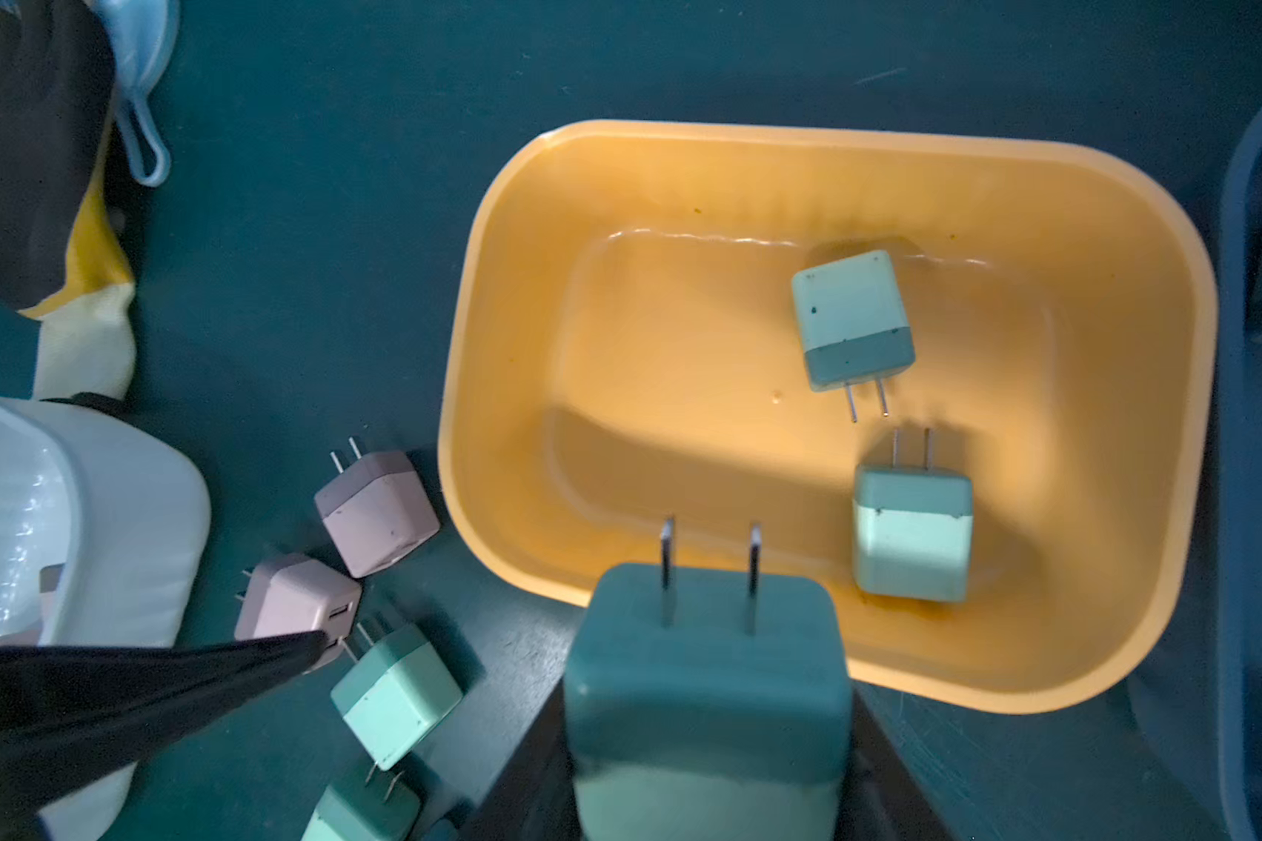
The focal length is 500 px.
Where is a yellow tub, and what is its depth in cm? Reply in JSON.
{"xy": [633, 405], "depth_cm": 24.0}
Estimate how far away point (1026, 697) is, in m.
0.149
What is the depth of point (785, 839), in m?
0.074
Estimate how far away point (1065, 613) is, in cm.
17.2
